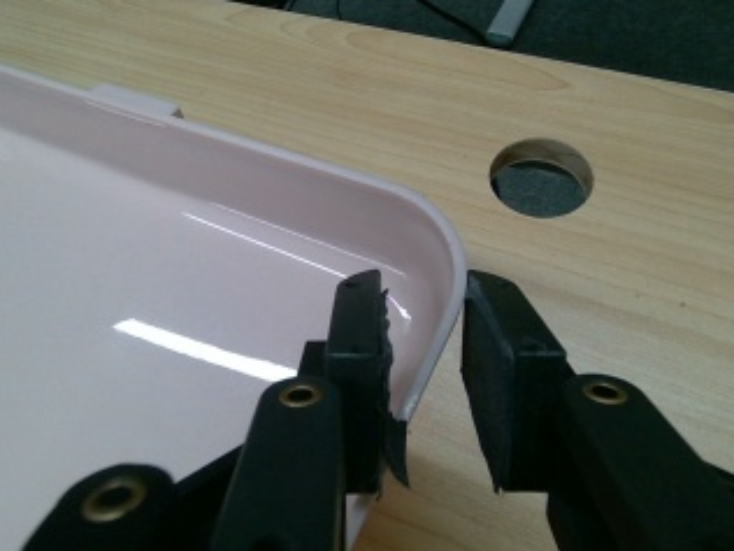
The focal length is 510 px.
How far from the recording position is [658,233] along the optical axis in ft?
0.730

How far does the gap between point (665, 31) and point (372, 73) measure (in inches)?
48.90

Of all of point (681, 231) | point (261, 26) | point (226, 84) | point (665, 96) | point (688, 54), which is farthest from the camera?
point (688, 54)

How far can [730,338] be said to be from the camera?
196mm

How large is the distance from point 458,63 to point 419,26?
1150 millimetres

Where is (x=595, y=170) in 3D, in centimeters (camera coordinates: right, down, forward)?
(11.2, -5.1, 24.3)

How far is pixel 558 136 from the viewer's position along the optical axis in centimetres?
25.7

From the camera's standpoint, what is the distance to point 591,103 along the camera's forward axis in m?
0.265

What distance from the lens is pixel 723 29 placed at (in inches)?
46.07

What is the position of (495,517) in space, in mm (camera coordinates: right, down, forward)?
(46, 86, 178)

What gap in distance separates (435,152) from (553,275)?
0.090 meters

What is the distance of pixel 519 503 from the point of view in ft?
0.585

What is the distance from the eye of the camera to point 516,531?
0.174m

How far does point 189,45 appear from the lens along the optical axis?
33.5 cm

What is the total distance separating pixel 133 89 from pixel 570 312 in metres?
0.289

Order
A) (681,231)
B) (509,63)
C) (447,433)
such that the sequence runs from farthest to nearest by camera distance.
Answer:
(509,63) → (681,231) → (447,433)

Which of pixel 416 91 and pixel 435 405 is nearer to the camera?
pixel 435 405

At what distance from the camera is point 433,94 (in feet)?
0.931

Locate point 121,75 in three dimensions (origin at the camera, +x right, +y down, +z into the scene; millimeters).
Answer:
(-158, -129, 328)

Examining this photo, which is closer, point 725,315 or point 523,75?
point 725,315

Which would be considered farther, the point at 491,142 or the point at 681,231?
the point at 491,142

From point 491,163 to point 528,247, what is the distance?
0.170 ft

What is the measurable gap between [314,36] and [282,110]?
0.220 ft
